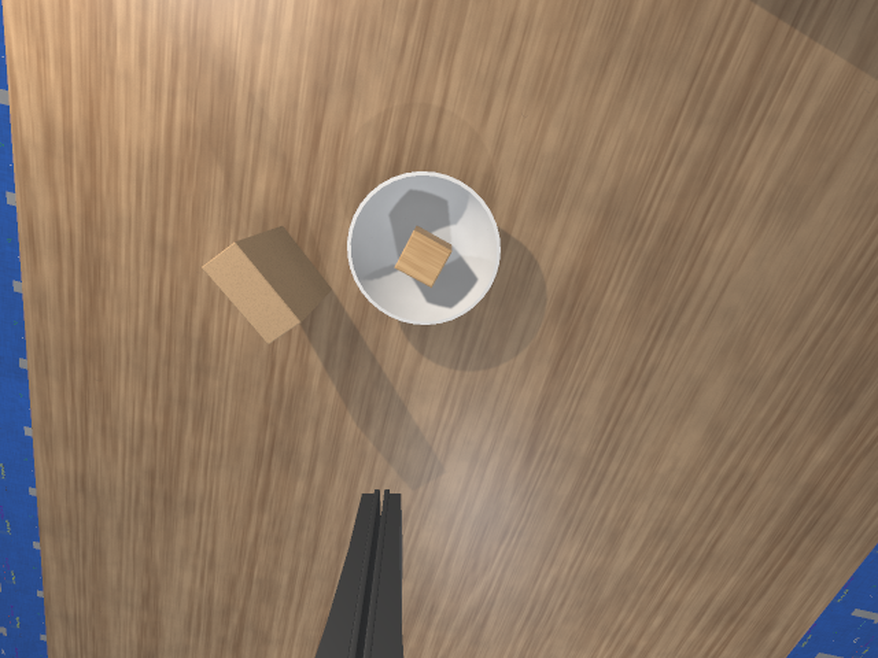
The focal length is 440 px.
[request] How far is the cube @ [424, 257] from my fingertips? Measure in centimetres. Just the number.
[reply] 28
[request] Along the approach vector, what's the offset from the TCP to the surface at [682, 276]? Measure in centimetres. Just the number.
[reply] 31
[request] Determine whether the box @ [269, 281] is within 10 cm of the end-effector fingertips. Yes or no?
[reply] No
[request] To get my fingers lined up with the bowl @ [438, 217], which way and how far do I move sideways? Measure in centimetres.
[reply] 2 to the right
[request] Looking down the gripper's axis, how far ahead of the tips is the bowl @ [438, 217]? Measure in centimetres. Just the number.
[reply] 32
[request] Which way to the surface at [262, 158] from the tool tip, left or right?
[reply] left
